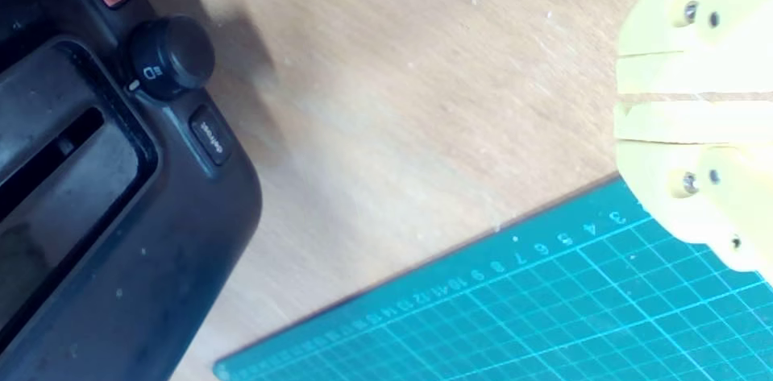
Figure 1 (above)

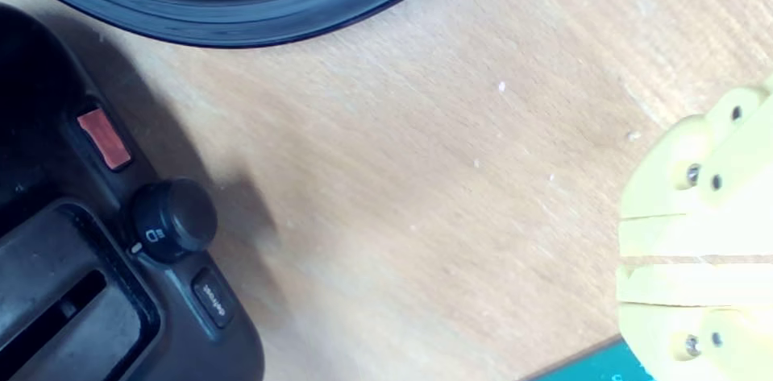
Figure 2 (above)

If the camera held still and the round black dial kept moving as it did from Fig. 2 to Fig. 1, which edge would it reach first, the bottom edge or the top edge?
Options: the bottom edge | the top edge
the top edge
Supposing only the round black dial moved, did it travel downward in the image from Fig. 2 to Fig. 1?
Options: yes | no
no
